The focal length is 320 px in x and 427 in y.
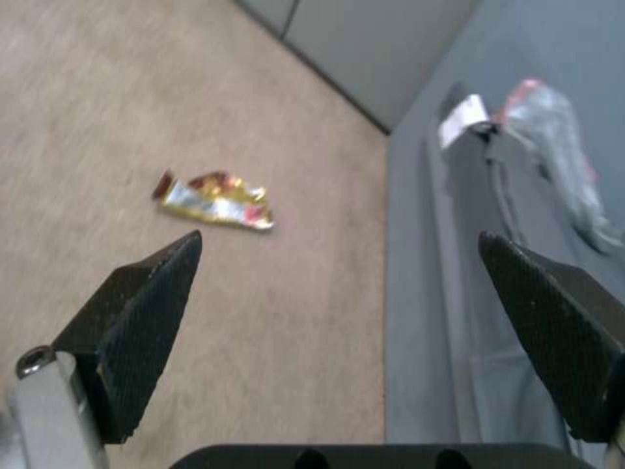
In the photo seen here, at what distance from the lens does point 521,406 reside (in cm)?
35.0

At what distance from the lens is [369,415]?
0.577 meters

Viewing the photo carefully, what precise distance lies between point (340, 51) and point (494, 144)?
62.0cm

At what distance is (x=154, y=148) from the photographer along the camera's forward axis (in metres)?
0.594

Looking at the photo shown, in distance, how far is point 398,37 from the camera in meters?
0.973

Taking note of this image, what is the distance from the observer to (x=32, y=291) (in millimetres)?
397

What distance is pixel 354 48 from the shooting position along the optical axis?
3.345 feet

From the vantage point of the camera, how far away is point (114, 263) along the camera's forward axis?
46.4 cm

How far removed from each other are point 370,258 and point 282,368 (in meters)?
0.344

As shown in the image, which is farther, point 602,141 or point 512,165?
point 602,141

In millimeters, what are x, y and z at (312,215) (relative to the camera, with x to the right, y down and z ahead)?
(-5, -31, 746)

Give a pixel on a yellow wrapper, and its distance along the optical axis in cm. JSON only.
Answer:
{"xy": [215, 201], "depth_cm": 59.1}

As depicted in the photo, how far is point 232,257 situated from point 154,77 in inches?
13.86

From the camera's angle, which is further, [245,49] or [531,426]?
[245,49]

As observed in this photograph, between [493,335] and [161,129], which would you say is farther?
[161,129]

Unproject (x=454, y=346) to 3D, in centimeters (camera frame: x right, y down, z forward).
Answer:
(20.5, 12.4, 46.6)

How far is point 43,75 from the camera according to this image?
538 mm

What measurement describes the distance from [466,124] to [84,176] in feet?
2.229
